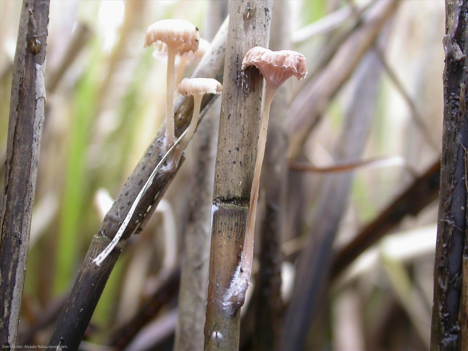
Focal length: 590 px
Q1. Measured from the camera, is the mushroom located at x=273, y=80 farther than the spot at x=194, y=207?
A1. No

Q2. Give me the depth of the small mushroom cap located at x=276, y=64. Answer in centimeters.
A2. Roughly 8.3 centimeters from the viewpoint.

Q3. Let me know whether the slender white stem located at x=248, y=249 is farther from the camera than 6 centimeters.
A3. Yes

